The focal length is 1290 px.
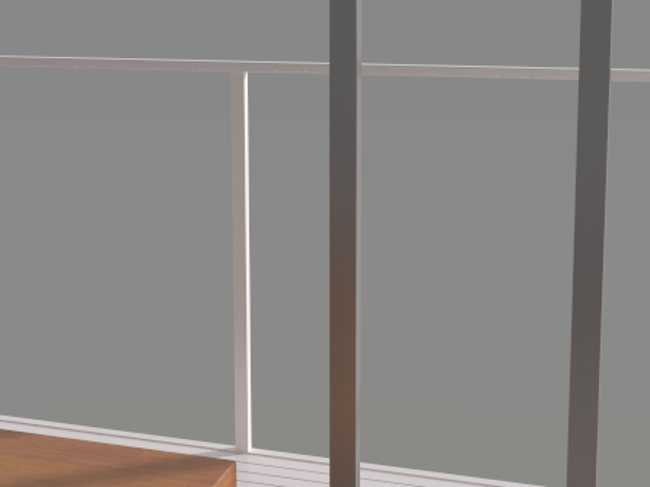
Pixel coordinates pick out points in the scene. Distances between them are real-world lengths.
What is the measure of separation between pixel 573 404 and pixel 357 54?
72 cm

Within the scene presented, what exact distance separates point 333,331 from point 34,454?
23.4 inches

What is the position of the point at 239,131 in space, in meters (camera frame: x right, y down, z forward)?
(-0.21, -0.27, 3.17)

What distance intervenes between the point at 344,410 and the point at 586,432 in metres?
0.43

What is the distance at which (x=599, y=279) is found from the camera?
2.29 metres

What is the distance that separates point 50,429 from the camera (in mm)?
3499

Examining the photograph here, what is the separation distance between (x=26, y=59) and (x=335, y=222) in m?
1.29

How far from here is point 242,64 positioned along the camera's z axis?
10.3 ft

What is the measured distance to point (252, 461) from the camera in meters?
3.32

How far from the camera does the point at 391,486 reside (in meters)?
3.20

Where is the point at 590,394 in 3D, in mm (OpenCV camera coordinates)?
(459, 259, 2337)

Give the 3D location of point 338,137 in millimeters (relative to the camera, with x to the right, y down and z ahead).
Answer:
(24, -189, 2308)

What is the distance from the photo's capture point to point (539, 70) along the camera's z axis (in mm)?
2951

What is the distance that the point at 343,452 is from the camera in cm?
245

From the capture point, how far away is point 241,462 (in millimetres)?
3315

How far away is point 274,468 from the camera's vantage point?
328 centimetres

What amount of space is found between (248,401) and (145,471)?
129 cm

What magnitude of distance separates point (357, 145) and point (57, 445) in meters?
0.73
